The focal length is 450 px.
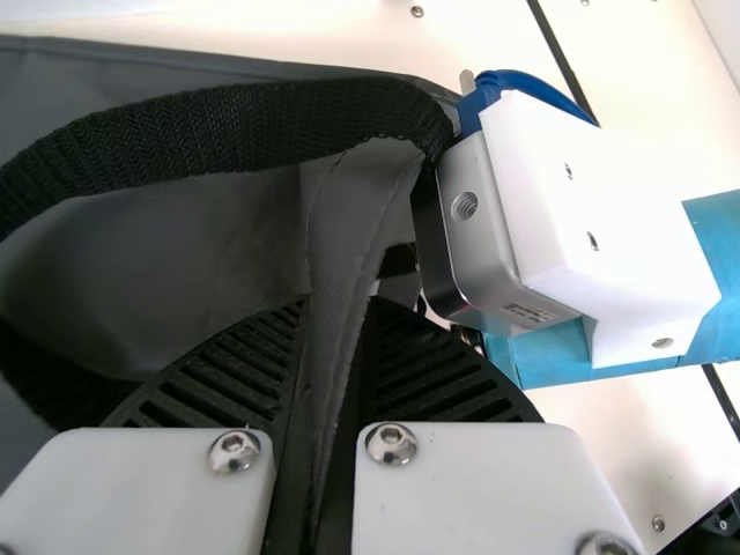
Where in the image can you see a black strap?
[231, 133]

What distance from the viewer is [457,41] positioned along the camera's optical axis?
476mm

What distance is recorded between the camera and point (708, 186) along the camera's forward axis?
0.551 m

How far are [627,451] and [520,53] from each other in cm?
42.7

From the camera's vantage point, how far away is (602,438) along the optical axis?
41.6 centimetres

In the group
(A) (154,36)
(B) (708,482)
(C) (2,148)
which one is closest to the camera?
(C) (2,148)

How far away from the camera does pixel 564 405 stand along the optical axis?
411 mm

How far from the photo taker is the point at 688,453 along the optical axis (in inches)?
17.45

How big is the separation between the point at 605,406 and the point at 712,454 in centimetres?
13.9

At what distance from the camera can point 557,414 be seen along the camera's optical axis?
40.7cm

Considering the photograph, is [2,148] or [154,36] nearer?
[2,148]

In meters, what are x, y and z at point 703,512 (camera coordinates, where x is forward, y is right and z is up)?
(0.432, 0.322, -0.234)

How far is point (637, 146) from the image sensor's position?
526 millimetres

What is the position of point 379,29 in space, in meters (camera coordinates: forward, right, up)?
(0.446, 0.010, 0.240)

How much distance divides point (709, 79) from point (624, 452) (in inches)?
20.37

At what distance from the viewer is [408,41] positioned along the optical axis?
45.5 centimetres

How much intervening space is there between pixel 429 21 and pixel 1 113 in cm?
38.6

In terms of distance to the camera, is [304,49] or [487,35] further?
[487,35]
